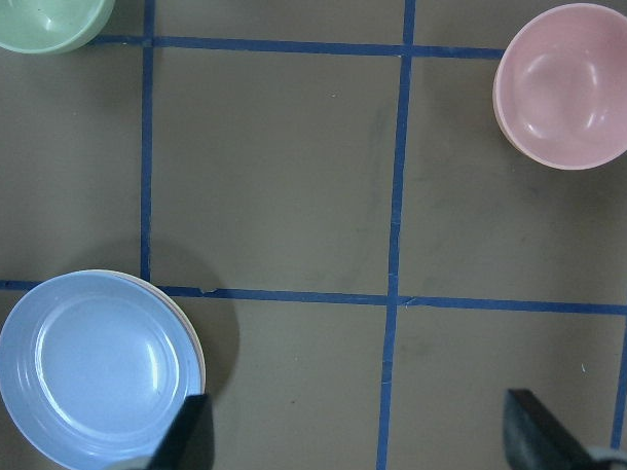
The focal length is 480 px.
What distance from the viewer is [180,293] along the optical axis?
1.571ft

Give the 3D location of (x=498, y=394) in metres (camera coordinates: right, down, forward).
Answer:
(0.185, 0.160, 0.479)

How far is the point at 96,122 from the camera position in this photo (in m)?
0.461

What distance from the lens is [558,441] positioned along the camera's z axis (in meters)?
0.114

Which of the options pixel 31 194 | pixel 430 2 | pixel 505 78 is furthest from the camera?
pixel 31 194

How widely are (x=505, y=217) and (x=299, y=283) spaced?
0.210m

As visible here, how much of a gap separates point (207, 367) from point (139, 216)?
6.52 inches

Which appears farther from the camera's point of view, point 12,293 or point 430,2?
point 12,293

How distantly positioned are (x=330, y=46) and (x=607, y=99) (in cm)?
25.5

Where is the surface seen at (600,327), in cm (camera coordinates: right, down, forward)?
(28.2, 9.1, 46.6)

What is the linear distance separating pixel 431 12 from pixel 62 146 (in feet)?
1.226

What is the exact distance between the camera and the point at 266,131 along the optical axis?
458 millimetres

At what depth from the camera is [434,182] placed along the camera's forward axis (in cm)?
45.9

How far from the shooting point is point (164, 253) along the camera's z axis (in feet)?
1.555

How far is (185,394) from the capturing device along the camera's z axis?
474 millimetres

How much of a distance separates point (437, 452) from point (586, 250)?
250 mm

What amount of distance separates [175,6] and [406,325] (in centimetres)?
37.7

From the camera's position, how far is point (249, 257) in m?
0.472

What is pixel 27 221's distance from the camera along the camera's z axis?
18.65 inches

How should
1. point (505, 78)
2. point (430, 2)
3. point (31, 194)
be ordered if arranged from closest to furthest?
point (505, 78)
point (430, 2)
point (31, 194)

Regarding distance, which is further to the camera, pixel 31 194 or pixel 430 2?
pixel 31 194

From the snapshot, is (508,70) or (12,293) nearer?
(508,70)

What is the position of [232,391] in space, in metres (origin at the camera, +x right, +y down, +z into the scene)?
(-0.082, 0.159, 0.488)
